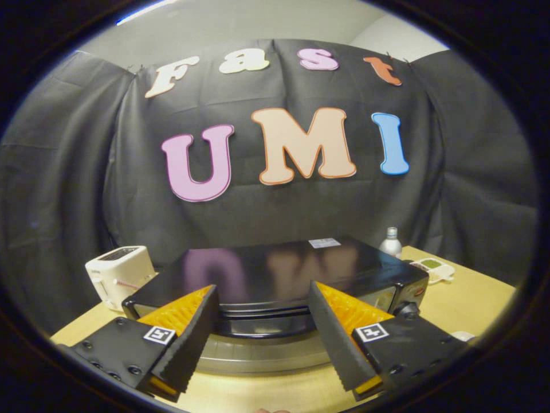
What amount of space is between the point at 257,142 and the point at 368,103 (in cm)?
57.5

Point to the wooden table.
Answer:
(464, 304)

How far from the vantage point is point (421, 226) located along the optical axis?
74.8cm

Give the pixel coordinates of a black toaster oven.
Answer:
[287, 272]

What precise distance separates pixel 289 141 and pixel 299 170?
0.435 ft

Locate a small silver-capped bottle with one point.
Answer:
(391,241)

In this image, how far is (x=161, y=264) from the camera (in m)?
0.702

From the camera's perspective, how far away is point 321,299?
114 millimetres

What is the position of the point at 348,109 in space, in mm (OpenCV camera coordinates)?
(326, -489, 677)

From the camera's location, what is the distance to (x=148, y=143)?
666 mm

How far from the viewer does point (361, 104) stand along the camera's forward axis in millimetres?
674

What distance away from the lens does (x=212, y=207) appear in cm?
69.9

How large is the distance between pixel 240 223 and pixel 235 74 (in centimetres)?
78.4

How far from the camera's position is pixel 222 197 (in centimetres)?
69.7

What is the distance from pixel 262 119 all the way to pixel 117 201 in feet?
2.659

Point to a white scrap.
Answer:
(462,335)

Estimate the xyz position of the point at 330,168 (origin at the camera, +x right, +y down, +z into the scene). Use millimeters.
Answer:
(218, -171, 698)

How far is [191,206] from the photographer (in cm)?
69.7

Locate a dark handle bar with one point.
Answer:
[264,327]

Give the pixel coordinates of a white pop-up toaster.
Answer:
(120, 275)
